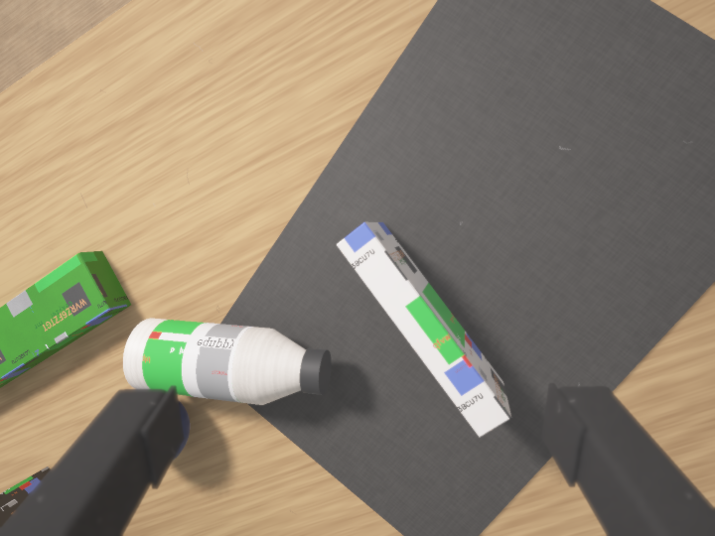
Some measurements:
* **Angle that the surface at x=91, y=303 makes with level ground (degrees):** 0°
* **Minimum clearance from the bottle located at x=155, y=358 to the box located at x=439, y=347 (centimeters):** 5.8 centimetres
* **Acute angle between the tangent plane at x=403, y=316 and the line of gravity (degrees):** 90°
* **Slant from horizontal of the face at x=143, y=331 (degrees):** 55°
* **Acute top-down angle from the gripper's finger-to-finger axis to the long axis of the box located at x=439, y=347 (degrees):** 53°
